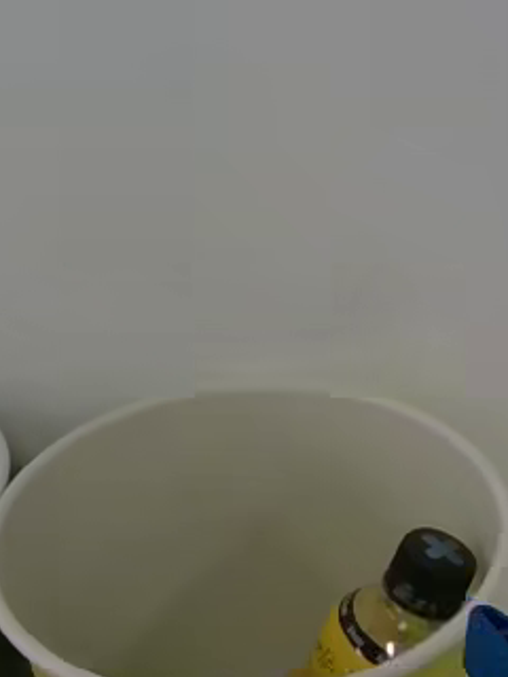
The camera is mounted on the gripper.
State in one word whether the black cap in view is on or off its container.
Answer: on
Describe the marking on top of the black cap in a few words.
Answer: a bluish-gray cross or plus
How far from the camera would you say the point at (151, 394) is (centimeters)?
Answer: 43.4 centimetres
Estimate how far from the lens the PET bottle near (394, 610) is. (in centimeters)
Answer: 30.2 centimetres
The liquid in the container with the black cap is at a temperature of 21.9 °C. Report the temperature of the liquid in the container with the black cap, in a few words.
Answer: 21.9 °C
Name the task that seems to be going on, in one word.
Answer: sorting
